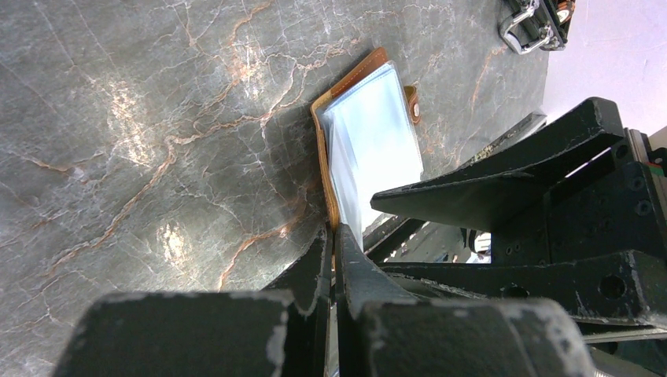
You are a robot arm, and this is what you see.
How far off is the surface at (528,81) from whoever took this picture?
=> It's about 0.524 m away.
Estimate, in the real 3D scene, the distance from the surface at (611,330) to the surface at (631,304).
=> Straight line: 0.020 m.
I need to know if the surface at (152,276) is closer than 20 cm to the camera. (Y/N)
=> Y
